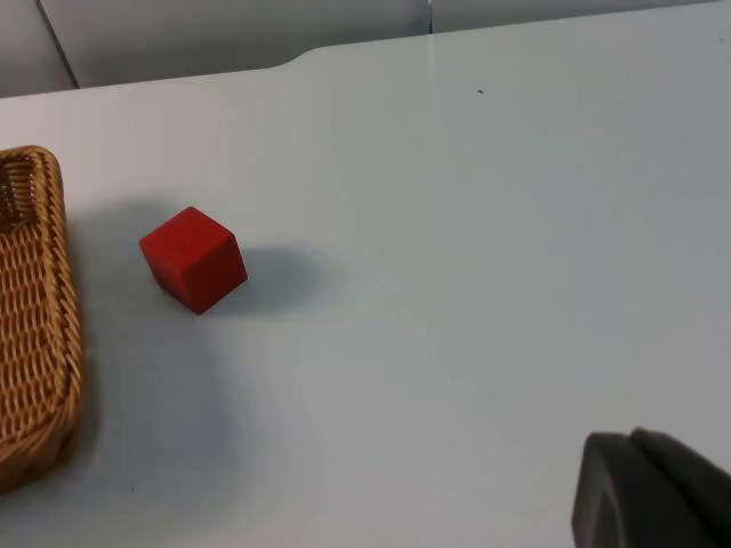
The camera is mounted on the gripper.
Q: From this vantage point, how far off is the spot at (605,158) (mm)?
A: roughly 597 mm
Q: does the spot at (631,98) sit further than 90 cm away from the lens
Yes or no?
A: no
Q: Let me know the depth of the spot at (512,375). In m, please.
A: roughly 0.462 m
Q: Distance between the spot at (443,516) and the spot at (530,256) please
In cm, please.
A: roughly 21.8 cm
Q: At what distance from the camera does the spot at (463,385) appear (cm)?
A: roughly 46.0 cm
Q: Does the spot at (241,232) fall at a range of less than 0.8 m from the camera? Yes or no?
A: yes
